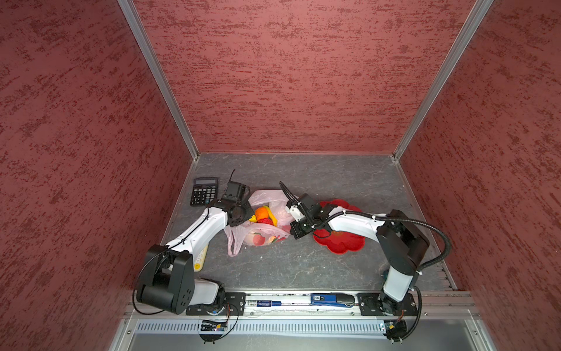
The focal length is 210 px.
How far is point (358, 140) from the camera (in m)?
1.200
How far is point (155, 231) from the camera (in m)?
0.910
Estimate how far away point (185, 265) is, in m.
0.420
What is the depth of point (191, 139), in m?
1.188
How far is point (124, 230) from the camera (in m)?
0.734
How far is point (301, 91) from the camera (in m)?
0.962
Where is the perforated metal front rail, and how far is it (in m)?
(235, 326), 0.715 m
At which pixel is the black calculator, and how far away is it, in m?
(205, 190), 1.042 m
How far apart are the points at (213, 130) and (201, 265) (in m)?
0.678
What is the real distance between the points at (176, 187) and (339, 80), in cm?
94.7
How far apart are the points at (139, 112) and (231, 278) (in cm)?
72.6
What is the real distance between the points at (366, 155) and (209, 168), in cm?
89.8
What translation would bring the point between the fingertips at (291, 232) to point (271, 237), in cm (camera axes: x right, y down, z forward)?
-8.3, 1.6, -1.8
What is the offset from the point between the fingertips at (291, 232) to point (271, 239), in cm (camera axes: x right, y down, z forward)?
-8.3, 2.8, -1.2
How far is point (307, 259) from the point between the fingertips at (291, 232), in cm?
12.5
